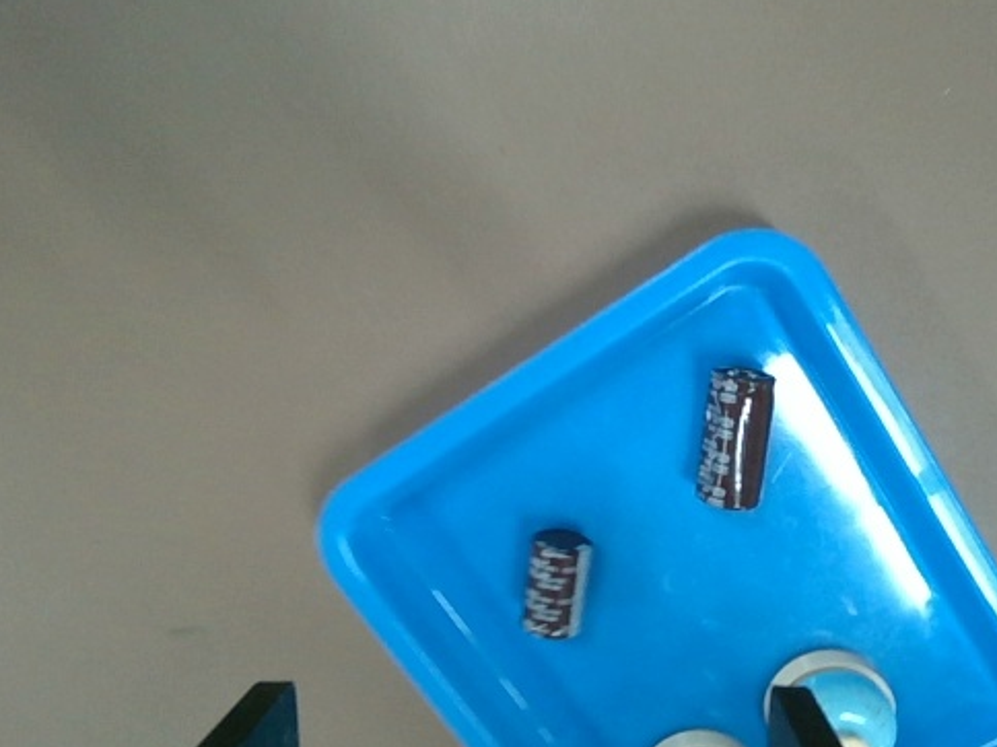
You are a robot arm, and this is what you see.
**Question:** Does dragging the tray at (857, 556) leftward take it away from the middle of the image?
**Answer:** no

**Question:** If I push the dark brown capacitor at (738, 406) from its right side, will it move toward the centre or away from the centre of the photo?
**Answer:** toward the centre

